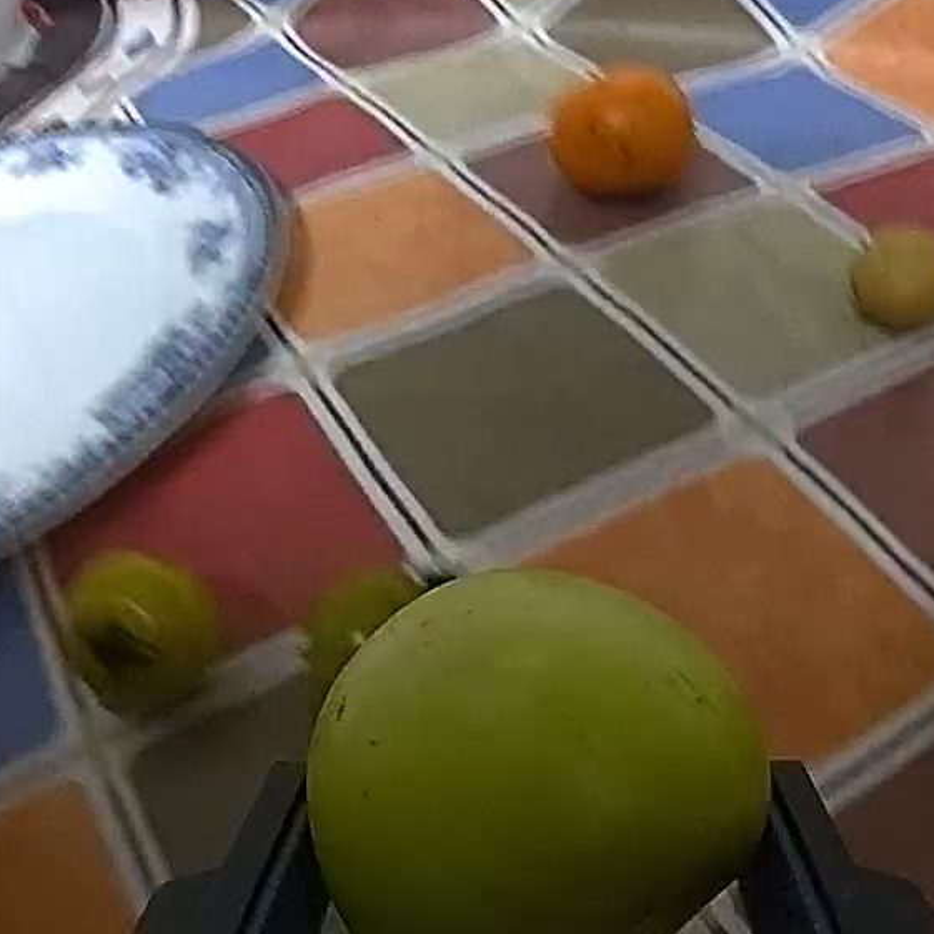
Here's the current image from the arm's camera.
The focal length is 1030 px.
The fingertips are 38 millimeters off the countertop.
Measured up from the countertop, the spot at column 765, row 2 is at 20 millimeters.
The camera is 159 millimeters above the countertop.
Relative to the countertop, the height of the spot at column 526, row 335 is 0 millimeters.
